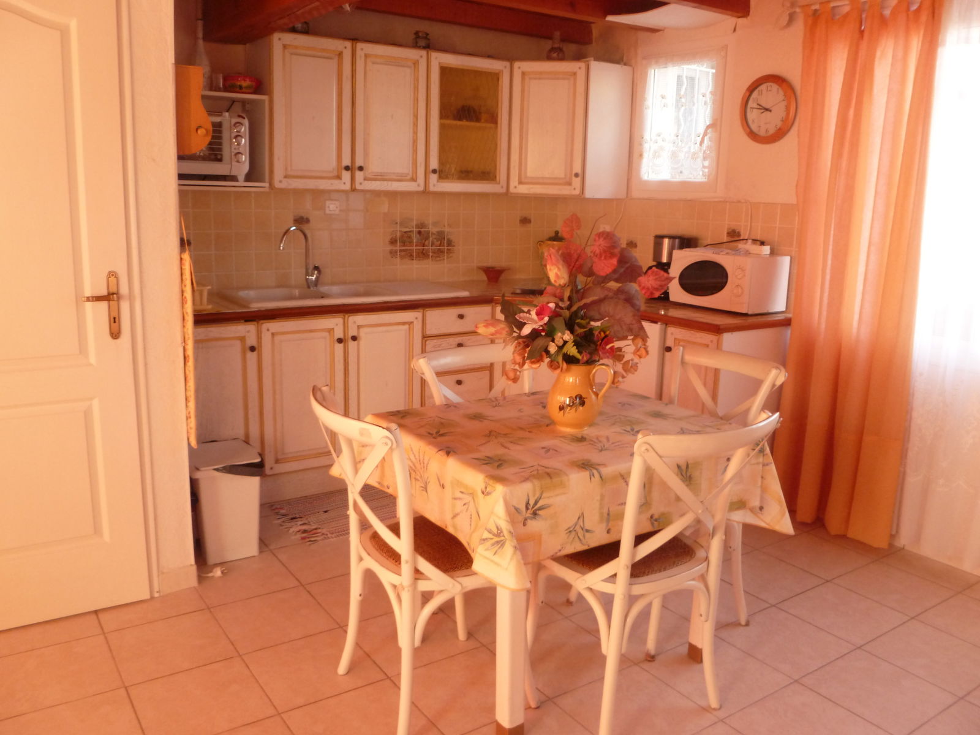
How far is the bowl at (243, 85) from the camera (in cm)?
356.4
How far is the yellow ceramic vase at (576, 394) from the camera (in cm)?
226.8
